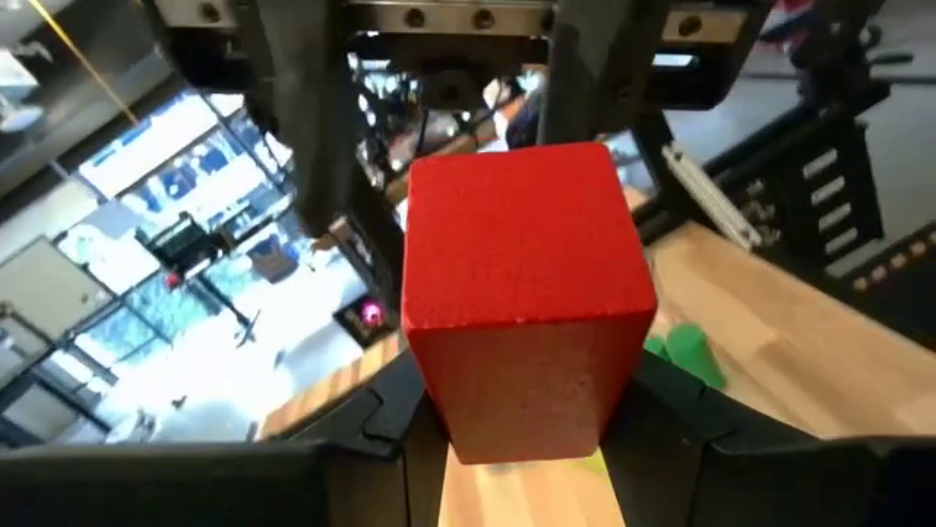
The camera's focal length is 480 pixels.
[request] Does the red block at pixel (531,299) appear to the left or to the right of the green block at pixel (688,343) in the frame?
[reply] left
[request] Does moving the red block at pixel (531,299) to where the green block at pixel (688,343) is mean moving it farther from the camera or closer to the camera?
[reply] farther
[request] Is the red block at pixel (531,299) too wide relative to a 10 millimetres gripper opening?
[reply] yes
